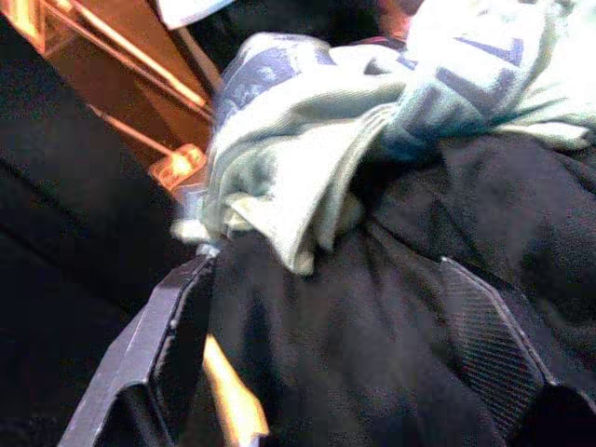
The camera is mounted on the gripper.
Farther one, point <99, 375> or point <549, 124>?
The more distant is point <549, 124>.
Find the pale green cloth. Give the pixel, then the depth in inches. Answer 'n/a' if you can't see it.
<298, 140>, 5.5in
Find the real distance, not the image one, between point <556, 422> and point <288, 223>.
Estimated: 3.5in.
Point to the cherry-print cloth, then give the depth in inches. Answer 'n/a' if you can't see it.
n/a
